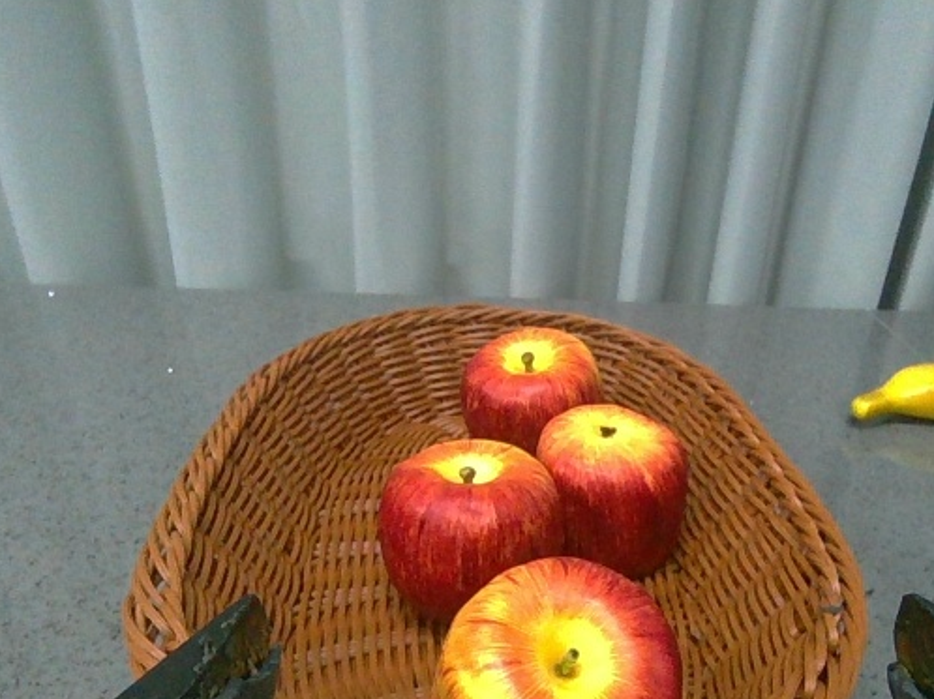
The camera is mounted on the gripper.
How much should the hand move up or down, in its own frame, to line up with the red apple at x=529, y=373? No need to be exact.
Down 8 centimeters

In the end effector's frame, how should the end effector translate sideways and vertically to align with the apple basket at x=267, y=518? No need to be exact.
Left 11 centimeters / down 12 centimeters

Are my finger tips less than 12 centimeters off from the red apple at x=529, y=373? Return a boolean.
False

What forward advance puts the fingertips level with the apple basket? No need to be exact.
18 centimeters

